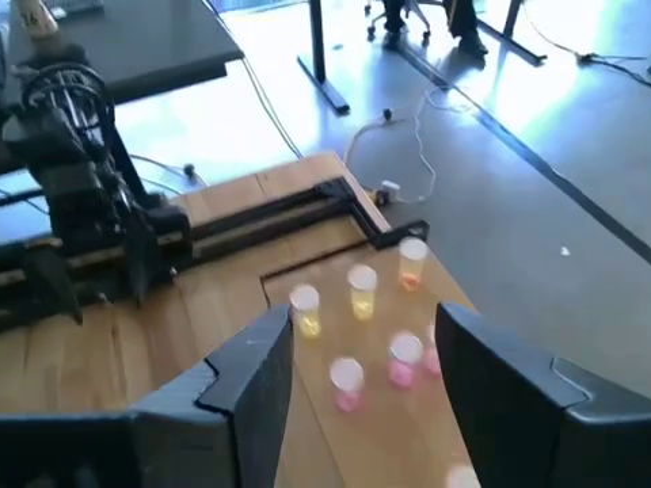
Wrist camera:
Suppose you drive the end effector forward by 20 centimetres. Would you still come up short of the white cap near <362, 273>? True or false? True
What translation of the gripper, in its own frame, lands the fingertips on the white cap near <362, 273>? Right by 1.9 centimetres; down by 11.8 centimetres; forward by 28.9 centimetres
